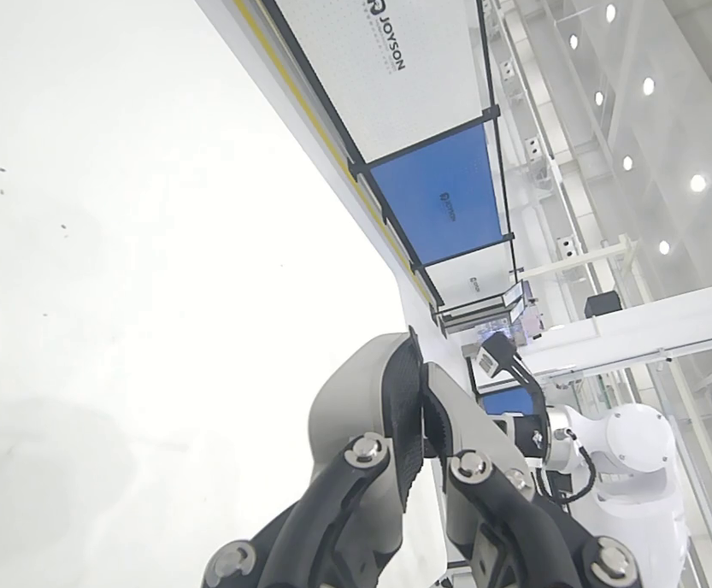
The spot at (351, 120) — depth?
256.3 centimetres or so.
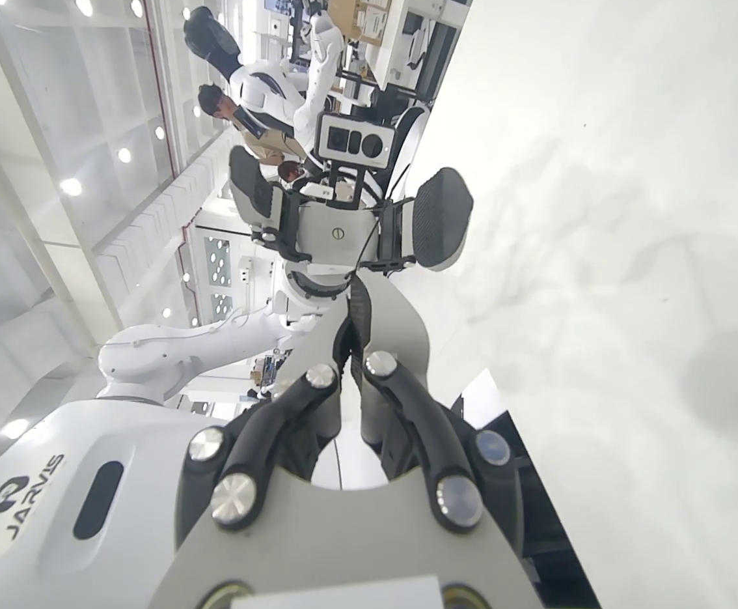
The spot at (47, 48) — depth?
281.5 centimetres or so.
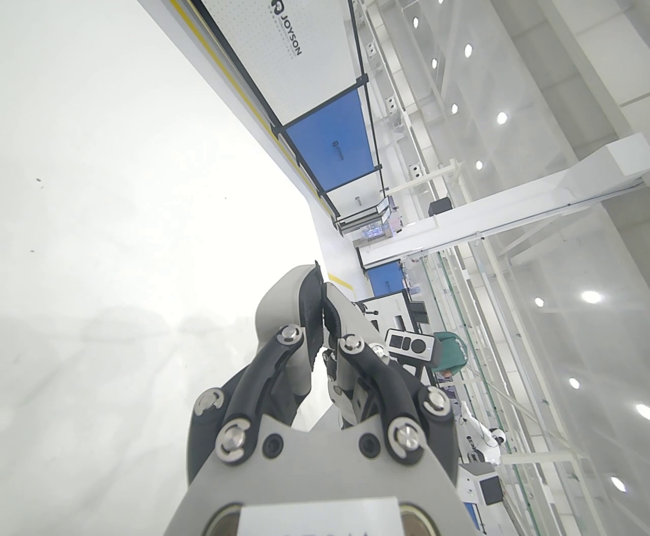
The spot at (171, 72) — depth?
29.1 centimetres or so.
